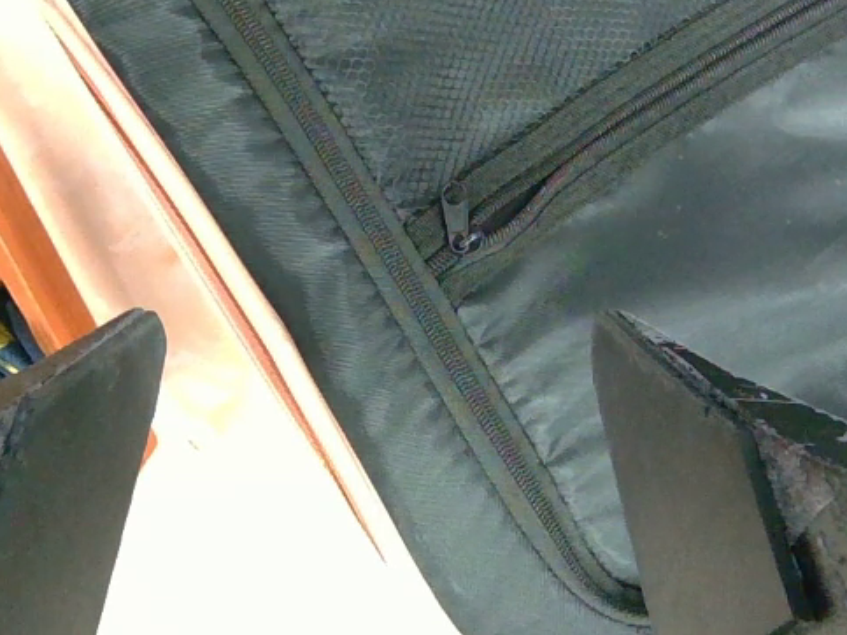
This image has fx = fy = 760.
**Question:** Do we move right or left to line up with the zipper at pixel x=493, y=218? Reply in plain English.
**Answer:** With respect to the fingers, the zipper at pixel x=493, y=218 is located on the right.

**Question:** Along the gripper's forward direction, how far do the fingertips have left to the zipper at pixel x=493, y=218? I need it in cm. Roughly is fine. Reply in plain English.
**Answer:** Moving straight along its axis, the tool tip reaches the level of the zipper at pixel x=493, y=218 after 9 centimetres.

